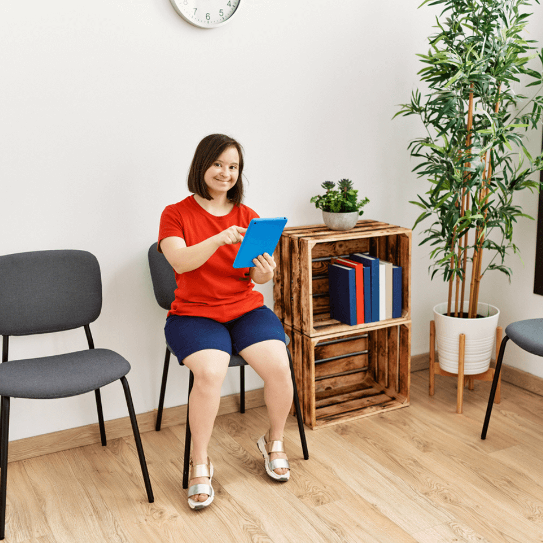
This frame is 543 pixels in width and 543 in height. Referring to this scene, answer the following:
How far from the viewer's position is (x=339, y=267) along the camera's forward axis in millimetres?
2570

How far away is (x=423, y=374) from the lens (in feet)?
10.3

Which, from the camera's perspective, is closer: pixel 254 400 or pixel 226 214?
pixel 226 214

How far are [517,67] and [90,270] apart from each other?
1.94 metres

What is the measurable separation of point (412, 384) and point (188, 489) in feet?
4.53

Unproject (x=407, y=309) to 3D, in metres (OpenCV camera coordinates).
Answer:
(0.62, 0.17, 2.67)

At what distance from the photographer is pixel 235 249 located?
7.08ft

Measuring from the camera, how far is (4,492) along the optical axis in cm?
185

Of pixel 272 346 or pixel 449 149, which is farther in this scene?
pixel 449 149

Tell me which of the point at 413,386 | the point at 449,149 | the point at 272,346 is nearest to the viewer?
the point at 272,346

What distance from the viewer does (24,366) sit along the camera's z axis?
2014 millimetres

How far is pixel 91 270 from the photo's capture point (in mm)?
2250

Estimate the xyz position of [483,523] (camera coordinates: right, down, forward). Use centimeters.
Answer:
(67, 80, 185)

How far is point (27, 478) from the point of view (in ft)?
7.19

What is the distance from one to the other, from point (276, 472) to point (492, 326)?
1.27m

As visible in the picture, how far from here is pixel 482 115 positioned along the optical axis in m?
2.44

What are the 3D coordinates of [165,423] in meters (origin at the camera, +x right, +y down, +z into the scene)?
(-0.47, 0.68, 2.58)

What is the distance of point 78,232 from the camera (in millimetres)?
2318

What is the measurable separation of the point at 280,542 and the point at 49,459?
3.52ft

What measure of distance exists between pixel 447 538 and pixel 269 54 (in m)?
1.97

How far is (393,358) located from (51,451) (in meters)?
1.57

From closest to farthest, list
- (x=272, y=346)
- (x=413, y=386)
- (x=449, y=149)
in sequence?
(x=272, y=346) < (x=449, y=149) < (x=413, y=386)

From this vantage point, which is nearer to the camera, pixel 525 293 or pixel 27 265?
pixel 27 265
